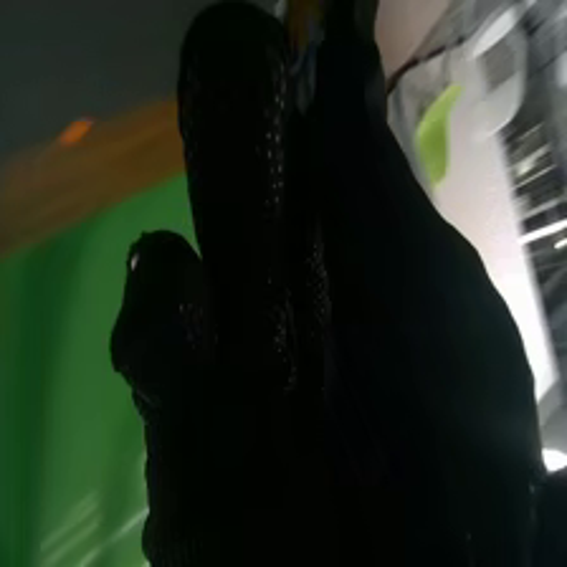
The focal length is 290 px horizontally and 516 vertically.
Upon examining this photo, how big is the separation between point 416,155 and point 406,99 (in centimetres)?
31.8

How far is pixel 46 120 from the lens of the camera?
24.7 cm

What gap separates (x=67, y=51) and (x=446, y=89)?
2.965 m

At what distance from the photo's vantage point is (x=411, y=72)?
2.673 m

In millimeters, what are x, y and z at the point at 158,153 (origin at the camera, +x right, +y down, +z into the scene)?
(-163, -92, 362)

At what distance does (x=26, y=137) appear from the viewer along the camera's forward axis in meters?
0.249

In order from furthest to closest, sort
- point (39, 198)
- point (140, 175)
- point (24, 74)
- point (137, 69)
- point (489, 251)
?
point (489, 251) → point (140, 175) → point (39, 198) → point (137, 69) → point (24, 74)

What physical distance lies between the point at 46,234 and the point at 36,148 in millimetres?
131

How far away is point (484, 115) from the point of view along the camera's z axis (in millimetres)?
2118

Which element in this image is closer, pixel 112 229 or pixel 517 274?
pixel 112 229

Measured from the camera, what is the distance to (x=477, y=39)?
2.153m

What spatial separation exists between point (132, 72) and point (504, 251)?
3535 millimetres

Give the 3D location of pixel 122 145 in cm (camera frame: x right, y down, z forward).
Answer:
(-18.3, -8.6, 31.8)

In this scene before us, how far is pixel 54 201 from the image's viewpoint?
32.5 cm

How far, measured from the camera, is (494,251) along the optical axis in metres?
2.899

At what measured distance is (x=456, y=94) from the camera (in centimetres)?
254.9

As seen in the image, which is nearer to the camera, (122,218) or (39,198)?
(39,198)

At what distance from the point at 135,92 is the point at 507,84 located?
101.22 inches

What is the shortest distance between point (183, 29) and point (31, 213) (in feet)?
0.739

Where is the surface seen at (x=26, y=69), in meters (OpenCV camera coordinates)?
(-0.192, -0.088, 0.210)

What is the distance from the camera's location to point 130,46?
0.237 metres

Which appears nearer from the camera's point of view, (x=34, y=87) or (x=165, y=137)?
(x=34, y=87)

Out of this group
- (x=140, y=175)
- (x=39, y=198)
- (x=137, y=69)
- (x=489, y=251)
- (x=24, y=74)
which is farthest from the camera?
(x=489, y=251)
